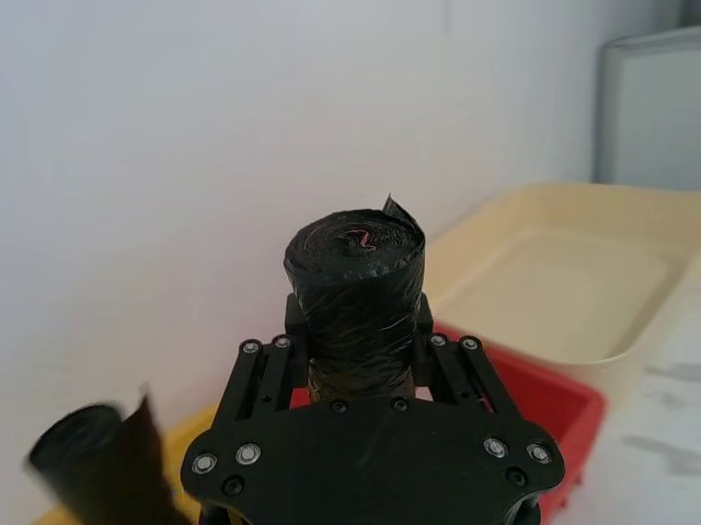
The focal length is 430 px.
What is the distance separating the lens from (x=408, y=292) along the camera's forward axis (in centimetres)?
14.7

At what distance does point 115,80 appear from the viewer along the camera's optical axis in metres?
0.308

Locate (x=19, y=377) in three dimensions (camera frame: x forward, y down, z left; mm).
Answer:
(315, 82, 245)

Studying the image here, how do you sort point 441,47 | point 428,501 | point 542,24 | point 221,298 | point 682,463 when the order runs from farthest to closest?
point 542,24 > point 441,47 > point 221,298 > point 682,463 > point 428,501

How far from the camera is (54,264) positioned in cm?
31.1

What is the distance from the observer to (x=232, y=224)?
1.288 ft

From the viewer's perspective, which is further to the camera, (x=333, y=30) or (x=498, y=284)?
(x=498, y=284)

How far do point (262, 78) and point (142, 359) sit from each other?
0.266 meters

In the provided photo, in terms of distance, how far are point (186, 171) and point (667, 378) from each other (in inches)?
17.66

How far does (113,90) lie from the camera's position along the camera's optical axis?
1.014 ft

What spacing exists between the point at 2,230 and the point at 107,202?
0.219ft

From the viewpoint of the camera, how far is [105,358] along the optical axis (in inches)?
13.77

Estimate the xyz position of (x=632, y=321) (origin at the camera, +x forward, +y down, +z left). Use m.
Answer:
(0.444, 0.056, -0.292)

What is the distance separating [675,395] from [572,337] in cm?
9.9

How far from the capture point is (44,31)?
0.909 feet

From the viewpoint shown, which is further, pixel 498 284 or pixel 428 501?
pixel 498 284

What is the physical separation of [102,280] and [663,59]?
0.950 meters

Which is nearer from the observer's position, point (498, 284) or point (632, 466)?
point (632, 466)

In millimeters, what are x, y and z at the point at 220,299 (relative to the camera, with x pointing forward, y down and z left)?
(402, 30, 121)

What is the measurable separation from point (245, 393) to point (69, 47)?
0.288 m

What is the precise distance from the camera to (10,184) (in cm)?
28.5

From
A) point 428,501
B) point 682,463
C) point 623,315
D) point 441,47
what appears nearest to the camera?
point 428,501

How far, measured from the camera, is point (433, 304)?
51.5cm
